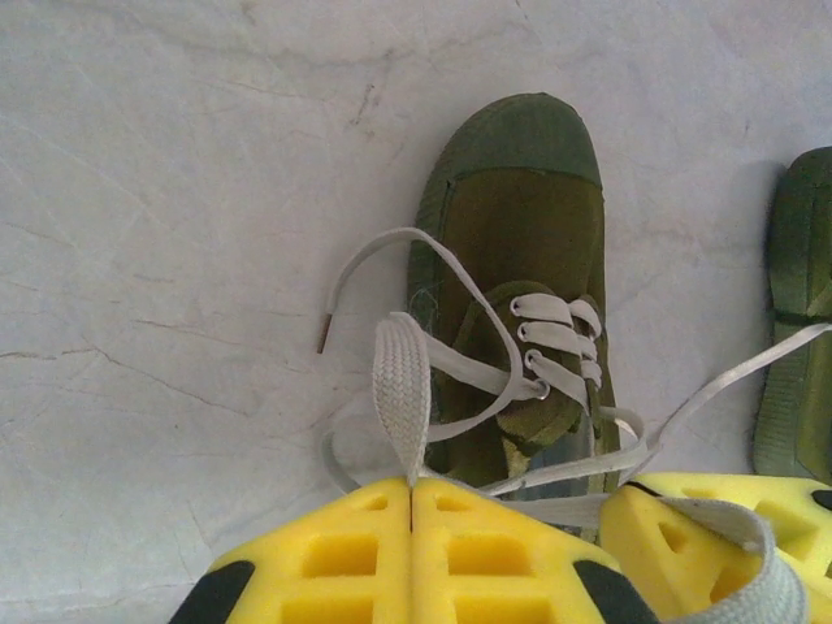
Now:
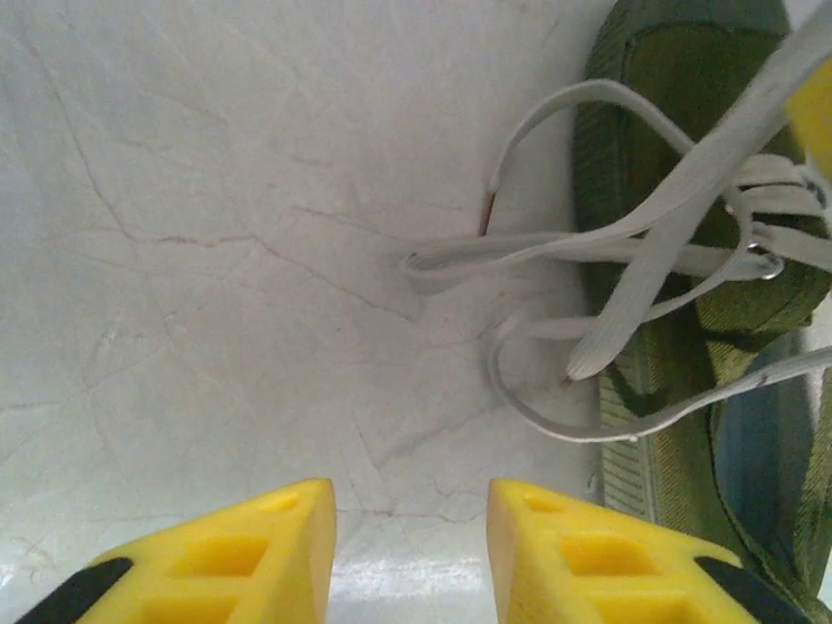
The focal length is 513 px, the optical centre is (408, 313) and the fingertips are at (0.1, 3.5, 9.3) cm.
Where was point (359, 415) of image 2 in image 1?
[193, 500]
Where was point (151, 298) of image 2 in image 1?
out of view
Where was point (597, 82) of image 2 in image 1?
[414, 230]
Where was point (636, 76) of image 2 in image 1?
[454, 214]
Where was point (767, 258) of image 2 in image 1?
[539, 382]
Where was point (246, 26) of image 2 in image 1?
[96, 159]
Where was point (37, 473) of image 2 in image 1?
out of view
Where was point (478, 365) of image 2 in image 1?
[310, 451]
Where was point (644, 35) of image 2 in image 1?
[463, 177]
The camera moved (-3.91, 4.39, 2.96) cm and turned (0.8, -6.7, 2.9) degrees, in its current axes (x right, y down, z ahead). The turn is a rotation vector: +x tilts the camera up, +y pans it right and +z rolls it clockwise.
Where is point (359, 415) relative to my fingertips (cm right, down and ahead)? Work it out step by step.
Same point in image 1: (193, 500)
Lens distortion: small
Corrected for the turn = (193, 500) rotated by (-0.8, 6.7, -2.9) degrees = (269, 509)
Parallax in y = 509 - 415 = 94 px
Pixels from centre = 509 - 313 = 196 px
Depth = (focal length * move down - pixels from centre * move ahead) / parallax = (513 * 4.39 - 196 * 2.96) / 94 = (2252.07 - 580.16) / 94 = 1671.91 / 94 = 17.8 cm
Right of the camera = (x - centre x) * depth / focal length = (359 - 408) * 17.8 / 513 = -1.7 cm
Down from the camera = (y - centre y) * depth / focal length = (415 - 313) * 17.8 / 513 = 3.5 cm
Offset = (right, down, depth) - fingertips = (-1.7, 3.5, 17.8) - (0.1, 3.5, 9.3) = (-1.8, 0.0, 8.5) cm
Is that point where the fingertips would close? no
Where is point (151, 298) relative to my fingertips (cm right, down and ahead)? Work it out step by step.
Same point in image 1: out of view, so can't triangulate
Depth: about 14.8 cm
Right of the camera = (x - centre x) * depth / focal length = (151 - 408) * 14.8 / 513 = -7.4 cm
Down from the camera = (y - centre y) * depth / focal length = (298 - 313) * 14.8 / 513 = -0.4 cm
Offset = (right, down, depth) - fingertips = (-7.4, -0.4, 14.8) - (0.1, 3.5, 9.3) = (-7.5, -3.9, 5.5) cm
Is that point where the fingertips would close? no
